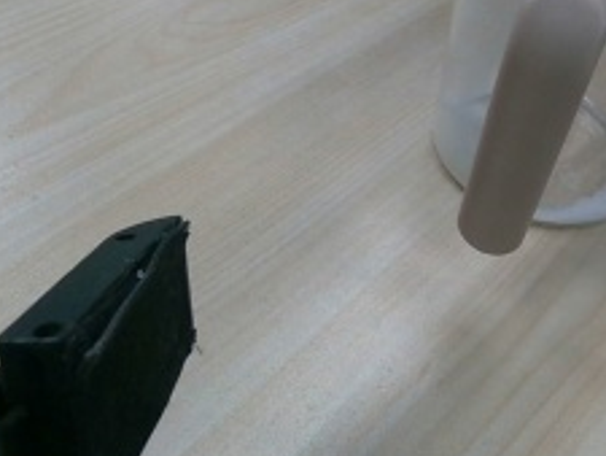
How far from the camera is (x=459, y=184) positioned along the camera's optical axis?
0.19 metres

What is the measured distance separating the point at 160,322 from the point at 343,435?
7.3cm

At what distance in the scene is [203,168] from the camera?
201 mm

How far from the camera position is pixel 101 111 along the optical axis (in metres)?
0.22

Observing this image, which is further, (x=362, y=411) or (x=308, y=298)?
(x=308, y=298)

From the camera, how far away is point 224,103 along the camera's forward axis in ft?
0.73

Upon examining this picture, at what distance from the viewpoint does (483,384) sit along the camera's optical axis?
0.15m

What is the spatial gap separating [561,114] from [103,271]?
9.1 cm

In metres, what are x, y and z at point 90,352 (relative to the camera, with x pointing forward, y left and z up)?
(0.070, 0.024, -0.014)

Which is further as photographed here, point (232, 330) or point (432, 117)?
point (432, 117)

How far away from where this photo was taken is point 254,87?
229 millimetres

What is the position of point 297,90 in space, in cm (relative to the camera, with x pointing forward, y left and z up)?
(22.8, 0.2, 5.4)

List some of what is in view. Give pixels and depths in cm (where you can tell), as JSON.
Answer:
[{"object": "tan handle", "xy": [526, 117], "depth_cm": 11.8}, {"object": "jar", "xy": [588, 84]}]

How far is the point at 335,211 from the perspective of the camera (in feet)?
0.62

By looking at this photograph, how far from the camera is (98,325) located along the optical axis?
2.84 inches

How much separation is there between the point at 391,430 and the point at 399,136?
10.7 cm

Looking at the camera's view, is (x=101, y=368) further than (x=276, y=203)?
No
